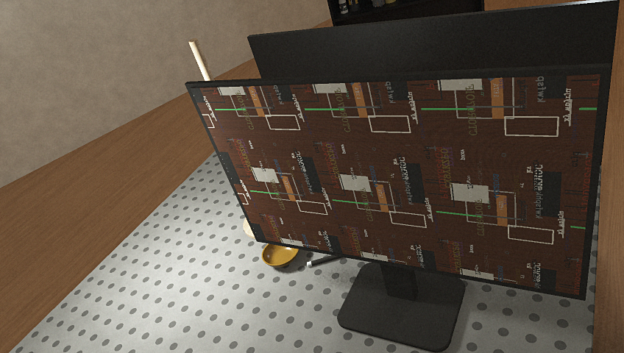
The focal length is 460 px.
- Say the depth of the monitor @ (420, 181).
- Approximately 68 centimeters.
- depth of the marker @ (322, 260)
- Around 104 centimeters.
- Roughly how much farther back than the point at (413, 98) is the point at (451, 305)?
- 26 centimeters more distance.
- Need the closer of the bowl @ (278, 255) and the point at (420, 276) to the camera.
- The closer one is the point at (420, 276).
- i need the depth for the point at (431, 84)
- It's about 58 centimeters away.
